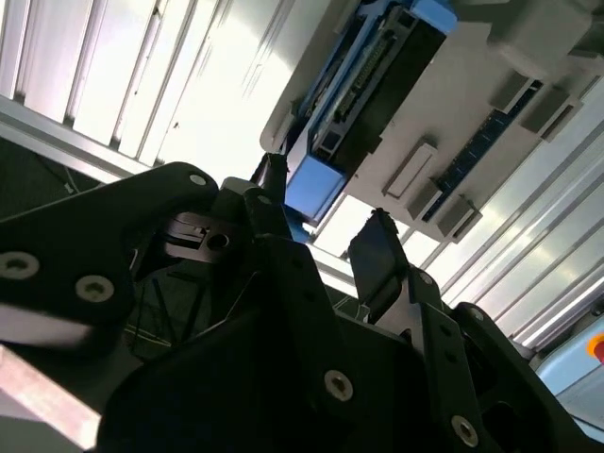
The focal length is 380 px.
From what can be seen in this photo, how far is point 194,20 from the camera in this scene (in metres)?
0.269

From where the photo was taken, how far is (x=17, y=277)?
0.057 metres

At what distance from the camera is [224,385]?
65mm

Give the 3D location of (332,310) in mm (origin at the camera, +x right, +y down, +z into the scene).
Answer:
(7, 18, 79)

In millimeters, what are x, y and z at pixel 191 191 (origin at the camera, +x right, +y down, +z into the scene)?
(-28, -9, 96)

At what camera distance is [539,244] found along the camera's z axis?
1.202 ft

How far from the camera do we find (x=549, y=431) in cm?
8.3

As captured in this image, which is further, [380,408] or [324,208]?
[324,208]

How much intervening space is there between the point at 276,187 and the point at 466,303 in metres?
0.072

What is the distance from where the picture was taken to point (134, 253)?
0.275 ft

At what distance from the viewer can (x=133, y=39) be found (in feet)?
0.902

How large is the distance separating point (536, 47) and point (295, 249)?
0.450 ft

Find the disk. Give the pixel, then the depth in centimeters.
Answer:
(377, 76), 14.8 centimeters

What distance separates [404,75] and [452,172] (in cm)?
18.5

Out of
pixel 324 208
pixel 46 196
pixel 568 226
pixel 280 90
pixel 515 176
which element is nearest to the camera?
pixel 324 208

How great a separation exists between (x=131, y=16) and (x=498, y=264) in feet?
1.286

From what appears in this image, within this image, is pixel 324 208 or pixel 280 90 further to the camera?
pixel 280 90

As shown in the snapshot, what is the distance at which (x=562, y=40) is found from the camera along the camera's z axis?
0.149 meters
